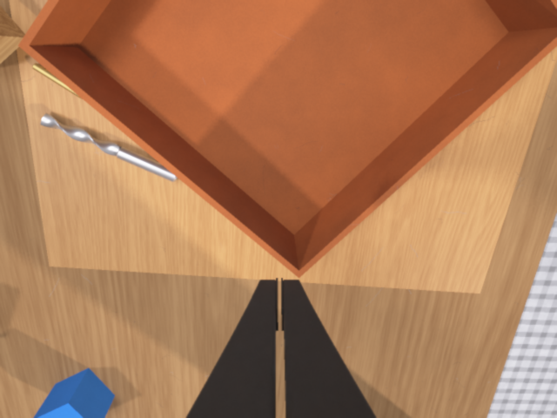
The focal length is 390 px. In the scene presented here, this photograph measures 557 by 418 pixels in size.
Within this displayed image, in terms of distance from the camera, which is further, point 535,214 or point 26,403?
point 26,403

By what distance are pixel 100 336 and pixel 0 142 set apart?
0.503 ft

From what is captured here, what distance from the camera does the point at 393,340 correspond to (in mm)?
301

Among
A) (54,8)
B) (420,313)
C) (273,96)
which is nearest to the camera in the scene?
(54,8)

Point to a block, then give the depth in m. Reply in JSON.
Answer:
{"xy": [77, 398], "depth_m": 0.282}

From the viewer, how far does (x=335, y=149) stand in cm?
24.0

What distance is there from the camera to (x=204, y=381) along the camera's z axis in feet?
1.025

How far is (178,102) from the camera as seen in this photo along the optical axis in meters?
0.228

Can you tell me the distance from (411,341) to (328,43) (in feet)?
0.747

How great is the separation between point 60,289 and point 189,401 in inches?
5.44

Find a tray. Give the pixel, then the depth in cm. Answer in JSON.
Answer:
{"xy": [292, 95], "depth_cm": 22.8}

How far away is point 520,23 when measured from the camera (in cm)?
20.2

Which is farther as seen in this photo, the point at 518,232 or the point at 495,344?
the point at 495,344

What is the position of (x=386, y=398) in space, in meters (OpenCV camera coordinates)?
(0.091, 0.159, 0.323)

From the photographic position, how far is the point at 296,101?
229 millimetres

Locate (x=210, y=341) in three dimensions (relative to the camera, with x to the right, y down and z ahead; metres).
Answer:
(-0.053, 0.102, 0.298)

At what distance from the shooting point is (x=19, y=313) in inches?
11.20

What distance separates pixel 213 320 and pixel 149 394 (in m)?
0.093

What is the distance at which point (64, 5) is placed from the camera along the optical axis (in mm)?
173
